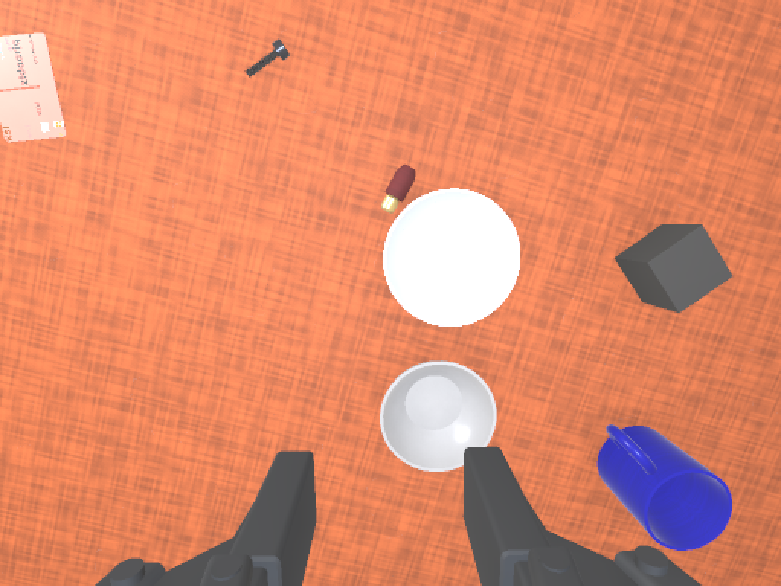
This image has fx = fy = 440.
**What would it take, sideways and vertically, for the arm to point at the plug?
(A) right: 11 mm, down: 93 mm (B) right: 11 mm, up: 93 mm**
B

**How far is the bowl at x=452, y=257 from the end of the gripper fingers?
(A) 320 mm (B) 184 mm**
A

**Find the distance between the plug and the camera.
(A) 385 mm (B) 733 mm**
A

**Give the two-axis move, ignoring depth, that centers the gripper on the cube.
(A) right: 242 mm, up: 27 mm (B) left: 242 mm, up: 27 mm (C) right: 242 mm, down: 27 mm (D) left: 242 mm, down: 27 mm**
A

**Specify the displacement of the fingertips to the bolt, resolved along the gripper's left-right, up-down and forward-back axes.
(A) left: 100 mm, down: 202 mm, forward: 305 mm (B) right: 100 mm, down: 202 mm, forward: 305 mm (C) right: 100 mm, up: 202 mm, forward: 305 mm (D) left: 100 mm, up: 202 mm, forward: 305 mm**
D

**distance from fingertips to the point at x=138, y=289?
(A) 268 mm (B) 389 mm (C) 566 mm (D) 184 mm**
B

